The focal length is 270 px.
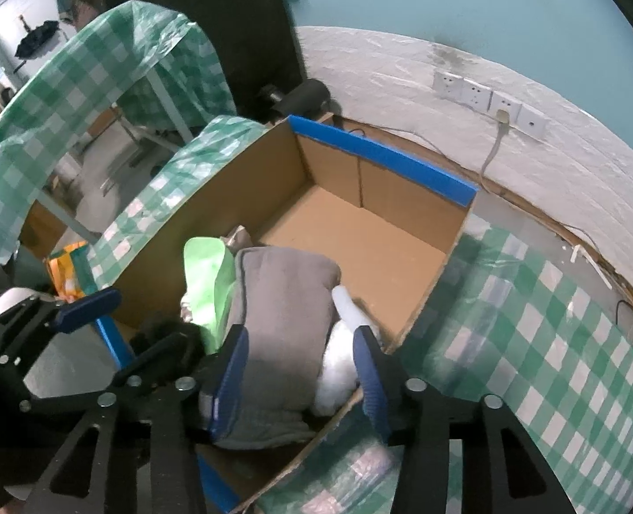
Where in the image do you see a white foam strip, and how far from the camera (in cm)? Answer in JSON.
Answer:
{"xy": [350, 310], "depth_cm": 23.0}

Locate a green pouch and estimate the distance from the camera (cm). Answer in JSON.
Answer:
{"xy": [204, 274], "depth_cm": 25.8}

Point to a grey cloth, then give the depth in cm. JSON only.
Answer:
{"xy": [284, 310], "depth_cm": 23.3}

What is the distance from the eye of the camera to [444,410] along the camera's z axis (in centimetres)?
6.2

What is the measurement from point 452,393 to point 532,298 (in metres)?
0.141

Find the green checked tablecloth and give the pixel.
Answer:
[531,332]

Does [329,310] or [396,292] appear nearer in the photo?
[329,310]

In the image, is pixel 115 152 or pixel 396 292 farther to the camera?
pixel 115 152

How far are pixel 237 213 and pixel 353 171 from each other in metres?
0.140

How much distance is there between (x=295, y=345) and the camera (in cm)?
21.3

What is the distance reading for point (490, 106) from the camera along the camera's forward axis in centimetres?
54.0

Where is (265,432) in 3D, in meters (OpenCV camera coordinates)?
(-0.036, 0.128, 0.167)

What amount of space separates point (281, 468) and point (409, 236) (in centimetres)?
28.6

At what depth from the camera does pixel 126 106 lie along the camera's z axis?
543 mm

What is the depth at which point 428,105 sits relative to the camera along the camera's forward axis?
68.2cm

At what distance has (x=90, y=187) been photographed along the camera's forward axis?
1230mm

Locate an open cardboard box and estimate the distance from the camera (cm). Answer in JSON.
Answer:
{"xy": [399, 164], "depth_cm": 23.5}

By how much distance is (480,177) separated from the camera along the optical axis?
740mm

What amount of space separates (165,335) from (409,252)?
260 mm

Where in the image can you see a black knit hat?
[165, 332]

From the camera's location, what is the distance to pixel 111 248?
383 millimetres

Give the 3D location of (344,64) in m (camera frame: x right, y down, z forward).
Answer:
(0.102, -0.640, 0.740)

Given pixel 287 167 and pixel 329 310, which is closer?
pixel 329 310
